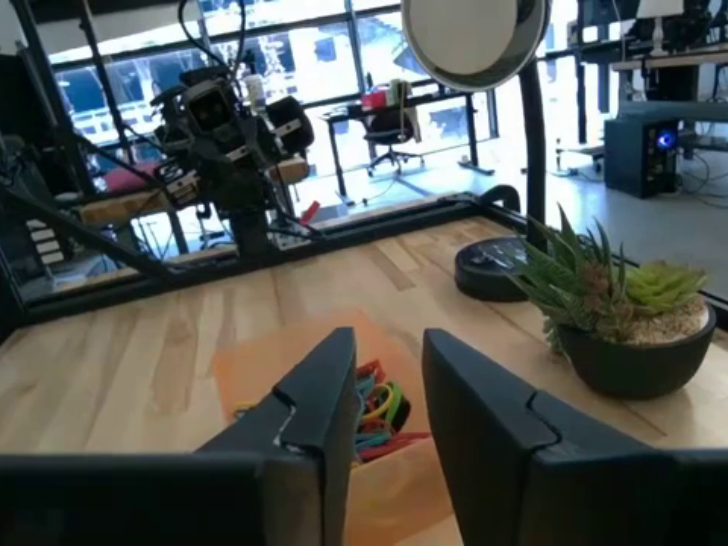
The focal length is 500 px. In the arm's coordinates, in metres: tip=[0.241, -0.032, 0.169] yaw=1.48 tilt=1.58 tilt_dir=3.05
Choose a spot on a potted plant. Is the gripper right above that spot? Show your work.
Potted plant: pixel (630, 325)
Going straight down, the gripper lands: below the picture
Gap right in the picture ≈ 0.151 m
Gap up in the picture ≈ 0.201 m
Picture right, in the arm's axes = (cos(yaw), sin(yaw)) = (cos(1.48), sin(1.48)) = (0.091, 0.996)
Picture up, in the arm's axes = (-sin(yaw), cos(yaw)) = (-0.996, 0.091)
Move = gap right * picture right + gap up * picture up = 0.151 * (0.091, 0.996) + 0.201 * (-0.996, 0.091) = (-0.186, 0.169) m
Target = tip + move = (0.241, -0.032) + (-0.186, 0.169) = (0.055, 0.137) m
Length of the move = sqrt((-0.186)^2 + 0.169^2) = 0.251 m
Lined up (within 0.02 m)? 0.251 >= 0.02, so no
